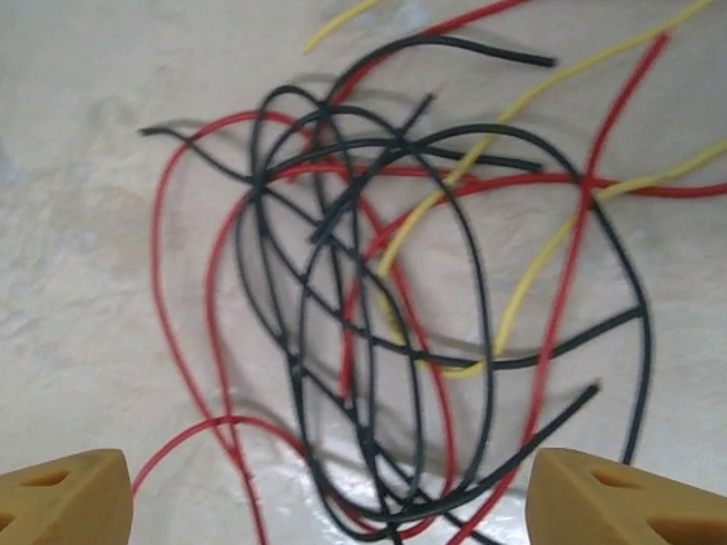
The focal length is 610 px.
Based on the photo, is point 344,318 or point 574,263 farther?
point 344,318

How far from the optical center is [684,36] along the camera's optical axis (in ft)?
0.65

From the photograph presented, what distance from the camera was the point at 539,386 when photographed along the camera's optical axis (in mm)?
211

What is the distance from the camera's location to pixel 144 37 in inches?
10.75

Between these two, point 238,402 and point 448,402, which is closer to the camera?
point 448,402

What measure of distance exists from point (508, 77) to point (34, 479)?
0.19 m

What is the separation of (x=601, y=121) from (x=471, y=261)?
0.209ft

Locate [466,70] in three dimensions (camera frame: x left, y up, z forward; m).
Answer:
(-0.037, 0.074, 0.222)

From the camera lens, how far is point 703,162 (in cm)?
19.6

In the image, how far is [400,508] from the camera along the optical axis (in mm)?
231

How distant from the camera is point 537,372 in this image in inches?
8.32

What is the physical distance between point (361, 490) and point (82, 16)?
25.6 centimetres

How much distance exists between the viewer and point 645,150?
0.20 metres

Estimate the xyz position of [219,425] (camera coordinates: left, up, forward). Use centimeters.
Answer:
(6.3, -6.7, 26.3)

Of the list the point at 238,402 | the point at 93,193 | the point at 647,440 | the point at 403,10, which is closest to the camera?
the point at 647,440

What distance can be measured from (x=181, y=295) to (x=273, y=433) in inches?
2.90

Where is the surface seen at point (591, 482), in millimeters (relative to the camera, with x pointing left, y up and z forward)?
(-30, -27, 81)

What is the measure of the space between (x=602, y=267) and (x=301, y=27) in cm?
14.9

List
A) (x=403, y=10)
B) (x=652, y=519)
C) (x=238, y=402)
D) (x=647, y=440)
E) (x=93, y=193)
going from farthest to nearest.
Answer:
(x=93, y=193), (x=238, y=402), (x=403, y=10), (x=647, y=440), (x=652, y=519)

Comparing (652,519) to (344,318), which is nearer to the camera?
(652,519)

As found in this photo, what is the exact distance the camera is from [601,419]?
20.8cm

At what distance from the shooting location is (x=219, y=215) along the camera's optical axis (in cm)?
26.0

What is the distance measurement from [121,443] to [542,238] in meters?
0.21
